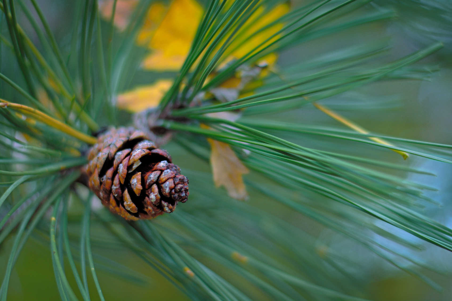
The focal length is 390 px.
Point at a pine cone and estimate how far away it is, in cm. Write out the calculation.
Position in the image: (135, 175)
Endpoints: (93, 146), (176, 204)
Span in pixels = √((176 − 93)² + (204 − 146)²) = 101 px
True span ≈ 3.8 cm
Distance = focal length × true span / span in pixels = 390 × 3.8 / 101 = 14.7 cm
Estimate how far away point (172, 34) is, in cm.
22.4
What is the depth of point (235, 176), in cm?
18.1
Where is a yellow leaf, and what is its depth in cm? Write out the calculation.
Position in the image: (227, 168)
Endpoints: (204, 125), (242, 199)
Span in pixels = √((242 − 204)² + (199 − 125)²) = 83 px
True span ≈ 3.9 cm
Distance = focal length × true span / span in pixels = 390 × 3.9 / 83 = 18.3 cm
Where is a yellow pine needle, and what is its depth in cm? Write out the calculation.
Position in the image: (356, 128)
Endpoints: (312, 102), (409, 156)
Span in pixels = √((409 − 312)² + (156 − 102)²) = 111 px
True span ≈ 5.0 cm
Distance = focal length × true span / span in pixels = 390 × 5.0 / 111 = 17.6 cm
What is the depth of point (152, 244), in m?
0.17
